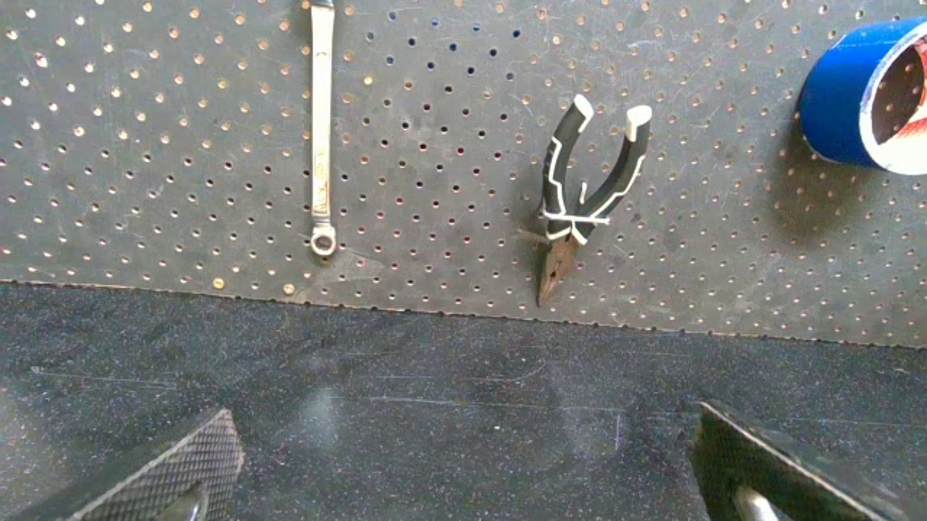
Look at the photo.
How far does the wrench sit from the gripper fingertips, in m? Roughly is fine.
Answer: 0.26 metres
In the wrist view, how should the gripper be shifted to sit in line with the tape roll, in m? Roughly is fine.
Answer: 0.23 metres to the right and 0.04 metres up
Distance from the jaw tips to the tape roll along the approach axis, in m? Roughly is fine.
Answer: 0.24 metres
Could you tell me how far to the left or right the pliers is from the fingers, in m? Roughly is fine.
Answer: 0.06 metres to the right
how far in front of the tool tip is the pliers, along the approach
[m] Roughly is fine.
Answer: 0.23 metres
